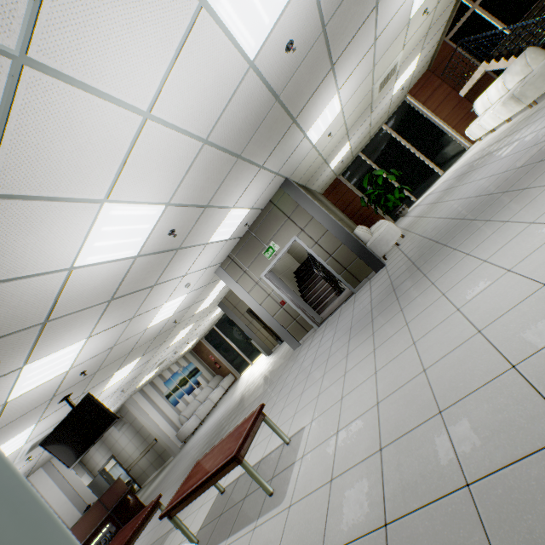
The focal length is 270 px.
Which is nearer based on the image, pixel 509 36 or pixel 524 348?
pixel 524 348

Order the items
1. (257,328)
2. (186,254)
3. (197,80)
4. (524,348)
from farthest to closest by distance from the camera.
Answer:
(257,328)
(186,254)
(197,80)
(524,348)

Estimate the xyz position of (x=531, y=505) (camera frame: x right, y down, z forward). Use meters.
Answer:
(0.98, 0.88, 1.03)

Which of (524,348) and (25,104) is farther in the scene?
(25,104)

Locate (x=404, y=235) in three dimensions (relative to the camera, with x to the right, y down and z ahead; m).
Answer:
(3.66, -1.03, 7.57)

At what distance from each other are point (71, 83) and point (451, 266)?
13.3 feet

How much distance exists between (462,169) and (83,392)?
40.1ft

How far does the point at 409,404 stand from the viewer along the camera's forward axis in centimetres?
202

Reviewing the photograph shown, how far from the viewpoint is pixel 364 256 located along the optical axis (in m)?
6.73

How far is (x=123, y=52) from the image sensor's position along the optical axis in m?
1.99

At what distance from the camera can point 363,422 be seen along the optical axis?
2326 mm

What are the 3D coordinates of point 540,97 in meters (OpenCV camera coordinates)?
(6.79, -4.44, 6.91)

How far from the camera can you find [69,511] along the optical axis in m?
8.80

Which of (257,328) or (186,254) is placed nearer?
(186,254)

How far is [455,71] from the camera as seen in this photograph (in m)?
10.3

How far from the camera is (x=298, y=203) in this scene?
698cm

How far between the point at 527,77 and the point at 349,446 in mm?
8981

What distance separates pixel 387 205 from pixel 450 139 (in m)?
3.71

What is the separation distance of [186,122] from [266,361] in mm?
10137

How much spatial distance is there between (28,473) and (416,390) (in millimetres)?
11922

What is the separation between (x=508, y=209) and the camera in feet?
10.6

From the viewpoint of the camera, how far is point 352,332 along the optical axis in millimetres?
4562

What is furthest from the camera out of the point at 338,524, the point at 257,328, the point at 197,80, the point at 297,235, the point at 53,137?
the point at 257,328
